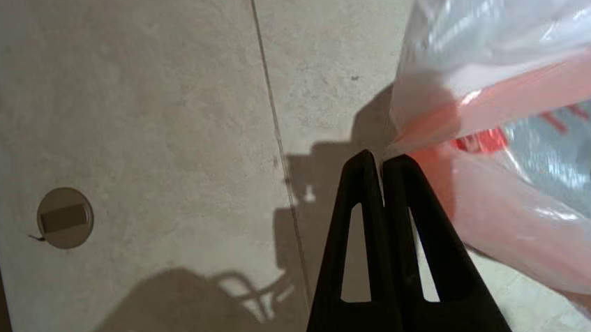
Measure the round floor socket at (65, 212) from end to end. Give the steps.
Real size ≈ 6.0 cm
Opposite edges: (65, 187), (65, 249)
Size in pixels = 249 - 187 = 62 px
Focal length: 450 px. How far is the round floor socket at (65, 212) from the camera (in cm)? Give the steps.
Distance from the camera = focal length * real size / size in pixels = 450 * 6.0 / 62 = 43.5 cm
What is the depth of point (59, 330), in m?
0.44
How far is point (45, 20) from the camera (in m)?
0.42
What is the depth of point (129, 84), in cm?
42.0
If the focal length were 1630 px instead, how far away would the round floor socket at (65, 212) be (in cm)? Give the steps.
Distance from the camera = focal length * real size / size in pixels = 1630 * 6.0 / 62 = 157.7 cm
